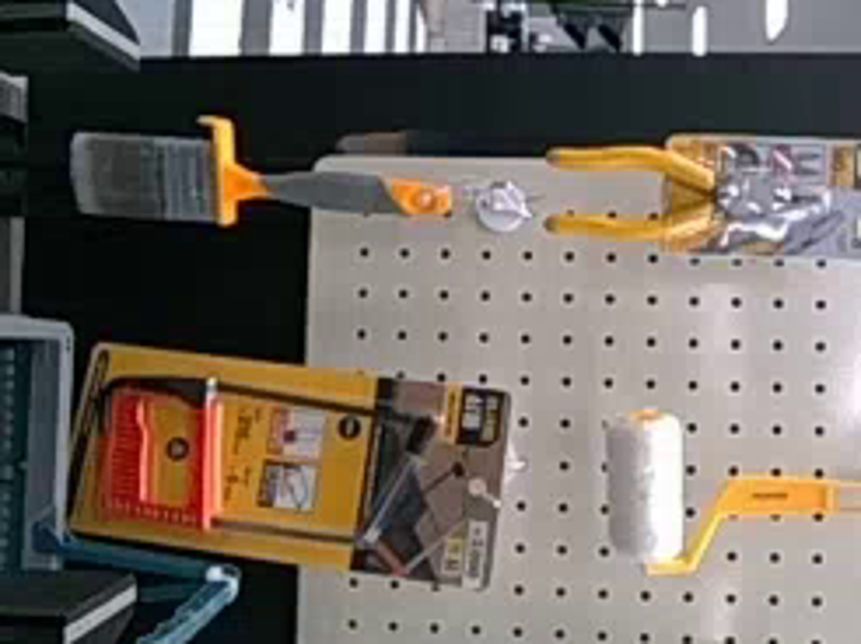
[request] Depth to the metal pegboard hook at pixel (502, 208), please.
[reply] Around 515 millimeters.
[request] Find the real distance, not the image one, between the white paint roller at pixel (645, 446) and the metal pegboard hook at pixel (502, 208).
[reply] Roughly 193 millimeters in a straight line.
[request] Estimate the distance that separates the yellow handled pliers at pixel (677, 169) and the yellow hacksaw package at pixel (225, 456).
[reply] About 323 millimeters apart.
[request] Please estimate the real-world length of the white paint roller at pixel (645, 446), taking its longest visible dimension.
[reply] 83 millimeters end to end.
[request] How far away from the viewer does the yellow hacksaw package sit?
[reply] 470 millimeters from the camera.
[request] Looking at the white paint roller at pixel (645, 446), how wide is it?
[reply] Best guess: 39 millimeters.
